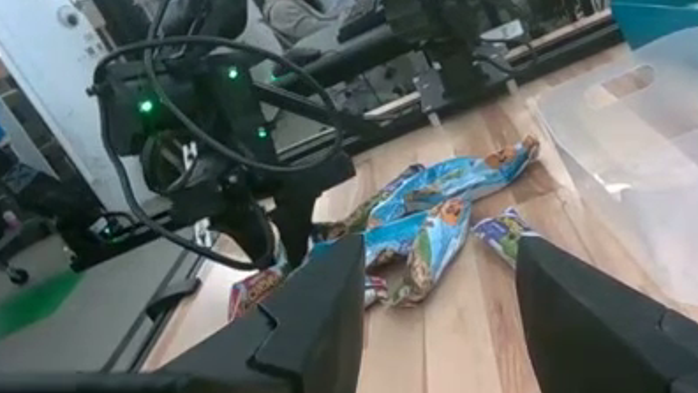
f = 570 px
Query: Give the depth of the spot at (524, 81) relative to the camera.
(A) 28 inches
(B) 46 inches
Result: (A)
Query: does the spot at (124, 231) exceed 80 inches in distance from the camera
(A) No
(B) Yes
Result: (A)
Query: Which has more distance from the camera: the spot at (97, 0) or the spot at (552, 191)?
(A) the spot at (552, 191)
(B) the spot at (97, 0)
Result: (B)
